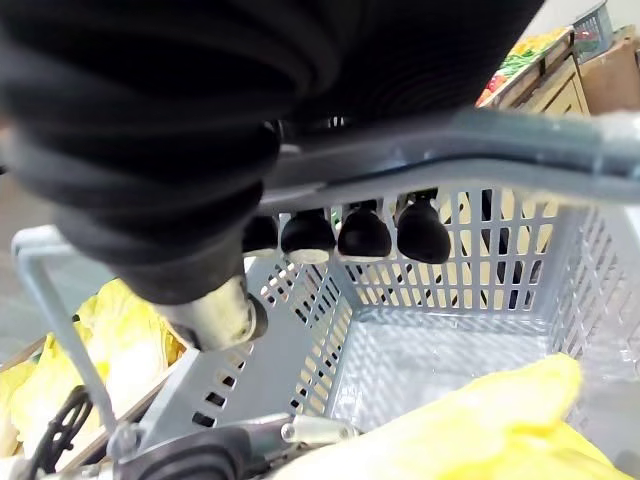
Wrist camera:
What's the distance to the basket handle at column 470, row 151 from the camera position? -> 68 mm
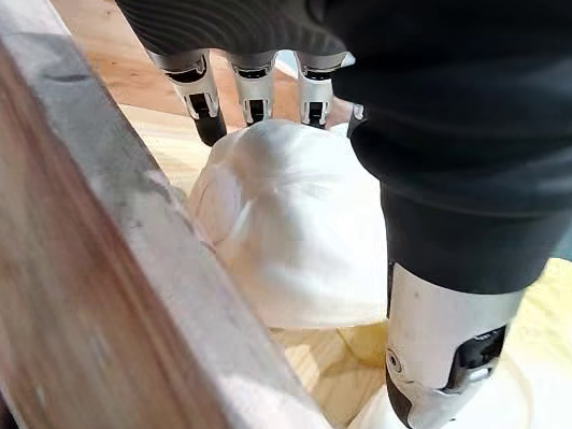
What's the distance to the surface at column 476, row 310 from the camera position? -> 63 mm
